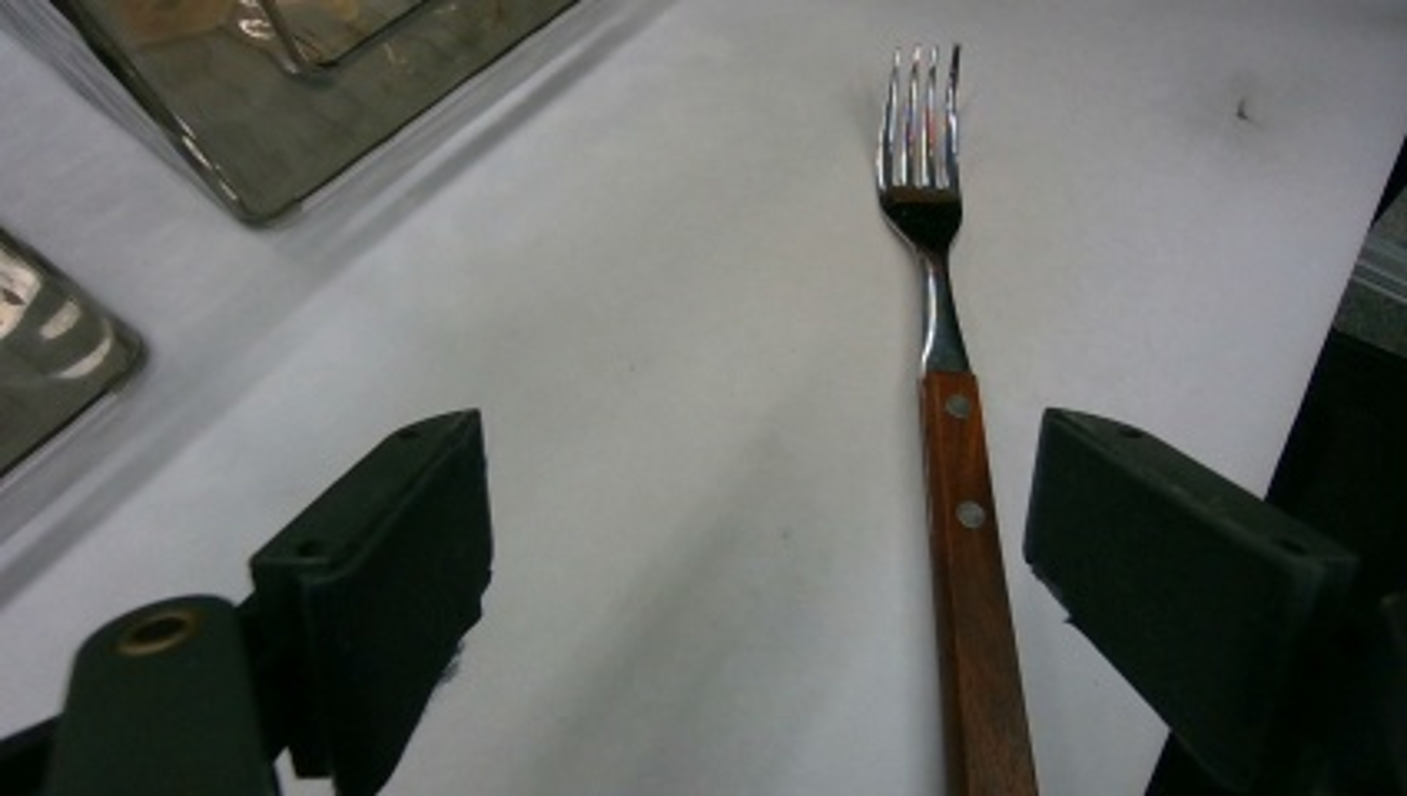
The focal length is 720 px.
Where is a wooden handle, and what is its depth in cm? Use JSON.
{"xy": [983, 704], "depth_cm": 14.2}
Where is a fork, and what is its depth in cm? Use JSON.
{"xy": [917, 160], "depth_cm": 21.7}
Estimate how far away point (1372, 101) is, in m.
0.24
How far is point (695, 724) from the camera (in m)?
0.15
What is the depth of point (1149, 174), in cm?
21.9
